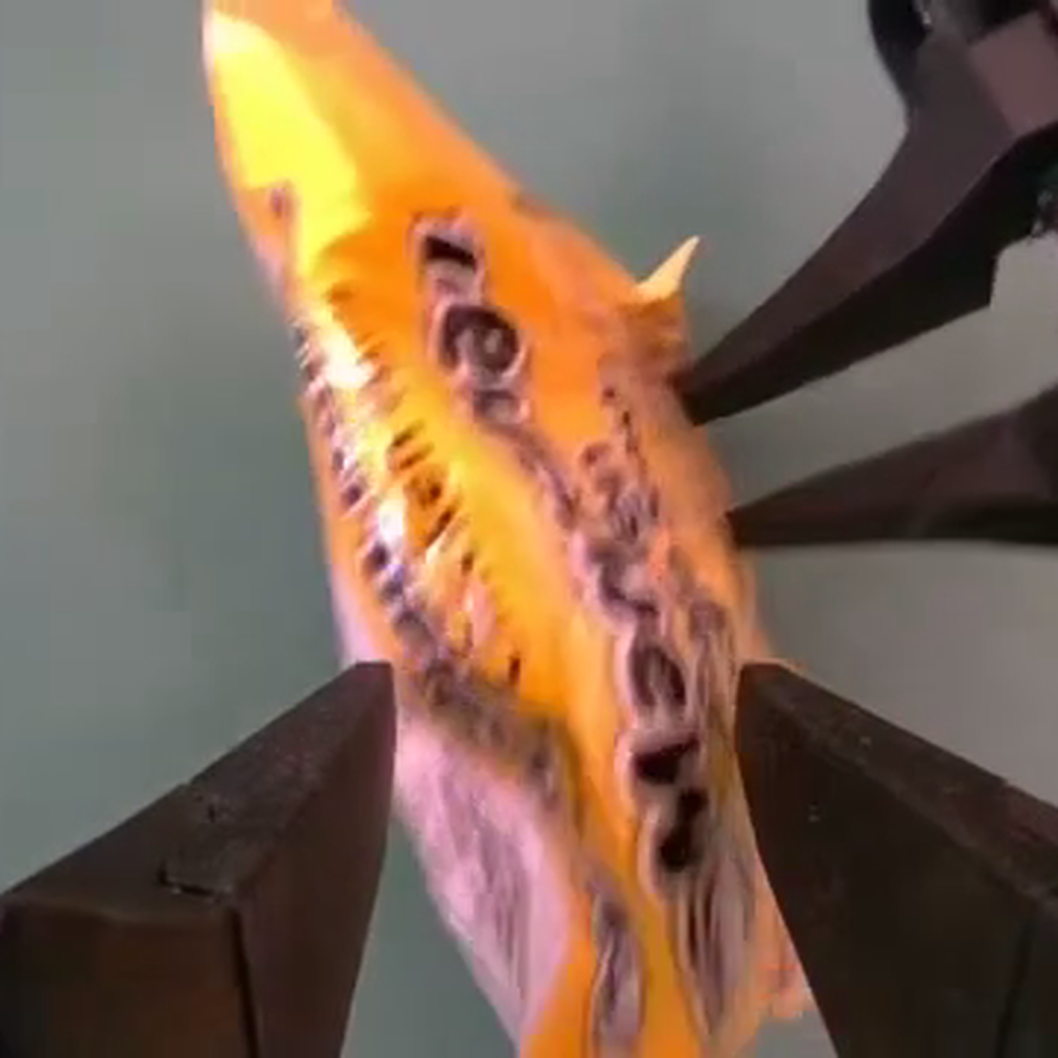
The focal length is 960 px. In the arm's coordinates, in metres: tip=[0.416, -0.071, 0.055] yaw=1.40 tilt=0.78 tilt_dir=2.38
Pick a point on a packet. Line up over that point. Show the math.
Packet: pixel (518, 559)
Going straight down, the gripper lands at: (569, 704)
Offset right in the picture: about -0.012 m
Offset up in the picture: about 0.013 m
Picture right, in the arm's axes = (cos(yaw), sin(yaw)) = (cos(1.40), sin(1.40)) = (0.170, 0.985)
Picture up, in the arm's axes = (-sin(yaw), cos(yaw)) = (-0.985, 0.170)
Move = offset right * picture right + offset up * picture up = -0.012 * (0.170, 0.985) + 0.013 * (-0.985, 0.170) = (-0.015, -0.010) m
Goal = tip + move = (0.416, -0.071) + (-0.015, -0.010) = (0.401, -0.081) m
Distance to move = sqrt((-0.015)^2 + (-0.010)^2) = 0.018 m
Lined up before the move (within 0.02 m)? 0.018 < 0.02, so yes
